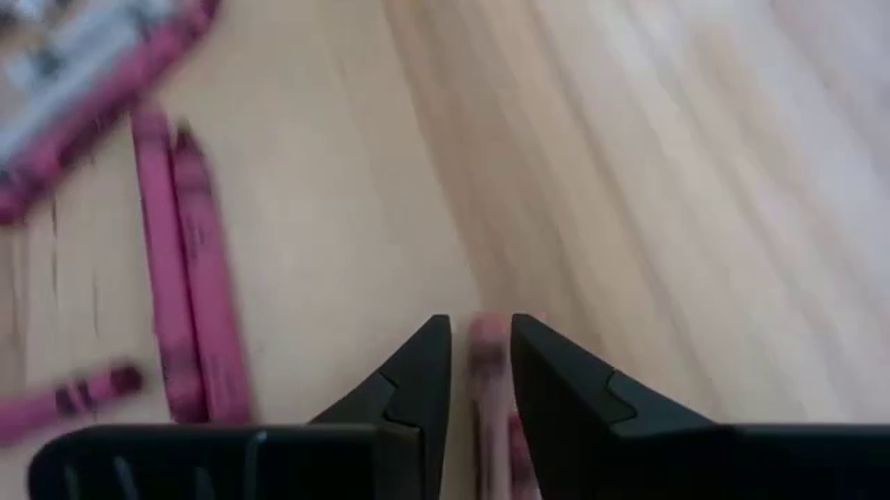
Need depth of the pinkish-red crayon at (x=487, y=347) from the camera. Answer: 117 millimeters
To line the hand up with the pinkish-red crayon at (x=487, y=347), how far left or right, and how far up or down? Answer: right: 1 millimeter; down: 8 millimeters
